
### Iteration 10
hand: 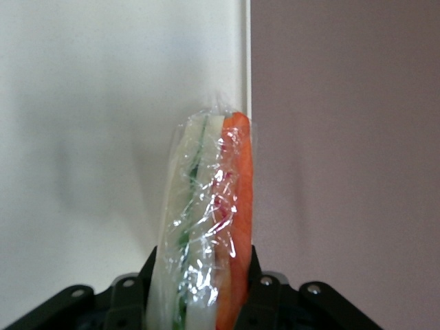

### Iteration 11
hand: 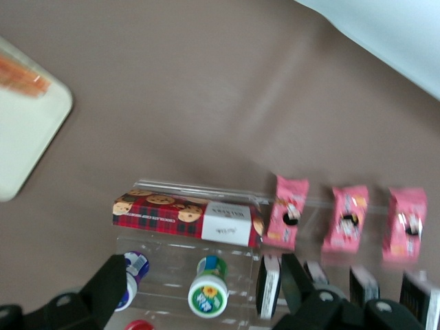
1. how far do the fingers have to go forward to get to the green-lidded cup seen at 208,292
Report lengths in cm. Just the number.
18.8
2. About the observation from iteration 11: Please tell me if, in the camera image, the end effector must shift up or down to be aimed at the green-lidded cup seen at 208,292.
down
